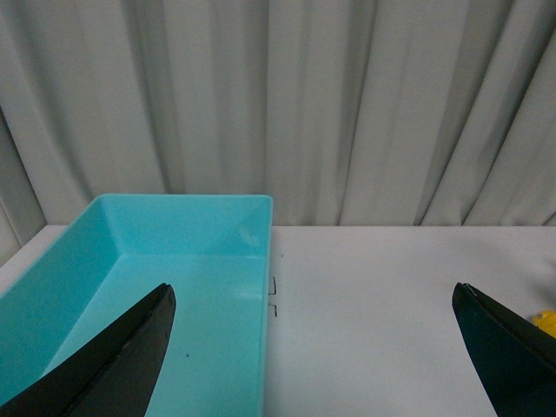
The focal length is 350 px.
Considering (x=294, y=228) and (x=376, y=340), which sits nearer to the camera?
(x=376, y=340)

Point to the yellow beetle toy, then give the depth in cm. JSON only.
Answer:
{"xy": [547, 323], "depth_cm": 41.8}

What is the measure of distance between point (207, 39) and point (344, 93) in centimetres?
19.0

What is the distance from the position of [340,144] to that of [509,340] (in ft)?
1.50

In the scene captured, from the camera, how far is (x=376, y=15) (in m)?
0.41

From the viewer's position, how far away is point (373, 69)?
440 mm

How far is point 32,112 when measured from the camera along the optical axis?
465 millimetres

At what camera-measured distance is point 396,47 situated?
422 millimetres

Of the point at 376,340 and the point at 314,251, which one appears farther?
the point at 314,251

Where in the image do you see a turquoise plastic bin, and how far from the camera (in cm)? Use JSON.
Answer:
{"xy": [174, 261], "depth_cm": 50.7}

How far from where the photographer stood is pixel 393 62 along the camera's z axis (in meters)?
0.43

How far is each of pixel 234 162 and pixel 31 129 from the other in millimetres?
287

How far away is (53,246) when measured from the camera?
38.2 cm

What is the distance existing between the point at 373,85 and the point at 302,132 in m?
0.11

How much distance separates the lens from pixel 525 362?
75 mm

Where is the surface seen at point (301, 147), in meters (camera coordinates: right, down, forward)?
(0.035, -0.098, 0.511)

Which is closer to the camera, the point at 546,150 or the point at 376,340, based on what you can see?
the point at 376,340

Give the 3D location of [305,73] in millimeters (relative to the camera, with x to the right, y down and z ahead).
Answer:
(36, -182, 448)

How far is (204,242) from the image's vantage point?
0.51 metres
